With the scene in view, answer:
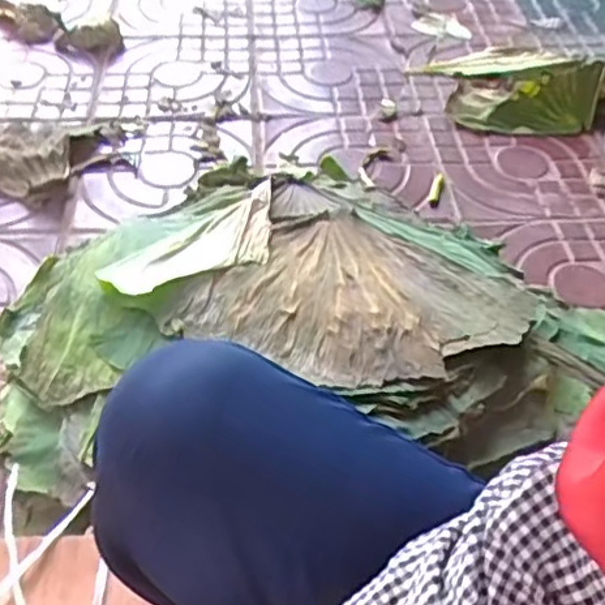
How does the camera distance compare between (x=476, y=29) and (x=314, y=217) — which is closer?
(x=314, y=217)

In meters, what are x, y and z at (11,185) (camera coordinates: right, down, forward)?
(-0.459, -0.184, 1.131)

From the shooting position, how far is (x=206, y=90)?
131.9cm

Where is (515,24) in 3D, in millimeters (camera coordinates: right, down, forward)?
(415, -542, 1416)

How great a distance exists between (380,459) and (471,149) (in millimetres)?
961

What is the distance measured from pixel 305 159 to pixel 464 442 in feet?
2.136

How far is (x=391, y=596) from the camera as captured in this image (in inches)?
12.45

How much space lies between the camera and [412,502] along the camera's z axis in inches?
15.72

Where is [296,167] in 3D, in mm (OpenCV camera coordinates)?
(-10, -225, 1207)

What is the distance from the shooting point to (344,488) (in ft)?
1.290

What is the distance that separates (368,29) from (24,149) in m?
0.707

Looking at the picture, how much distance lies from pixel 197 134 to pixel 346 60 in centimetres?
35.8

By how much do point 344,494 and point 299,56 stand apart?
3.848 ft

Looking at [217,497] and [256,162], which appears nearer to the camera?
[217,497]

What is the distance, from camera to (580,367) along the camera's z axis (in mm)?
930

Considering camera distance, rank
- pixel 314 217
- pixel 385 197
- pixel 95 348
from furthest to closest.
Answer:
pixel 385 197 > pixel 314 217 > pixel 95 348

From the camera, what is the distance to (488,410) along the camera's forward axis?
0.740m

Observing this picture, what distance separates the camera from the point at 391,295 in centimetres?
79.2

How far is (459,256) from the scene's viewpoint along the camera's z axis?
0.932 metres

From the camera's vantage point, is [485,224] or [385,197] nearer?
[385,197]

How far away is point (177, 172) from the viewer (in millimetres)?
1181

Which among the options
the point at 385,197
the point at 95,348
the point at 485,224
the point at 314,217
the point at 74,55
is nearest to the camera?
the point at 95,348

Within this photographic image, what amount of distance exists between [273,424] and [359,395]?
1.023 feet
